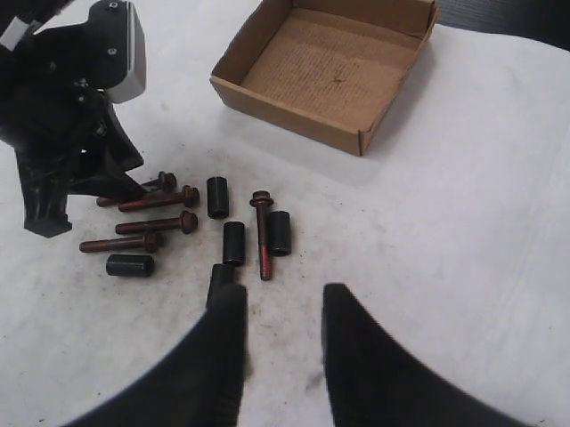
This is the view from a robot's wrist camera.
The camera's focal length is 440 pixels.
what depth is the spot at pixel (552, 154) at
353 mm.

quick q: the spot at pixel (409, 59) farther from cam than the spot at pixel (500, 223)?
Yes.

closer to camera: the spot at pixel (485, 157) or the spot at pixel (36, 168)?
The spot at pixel (36, 168).

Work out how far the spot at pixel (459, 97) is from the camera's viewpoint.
392 mm.

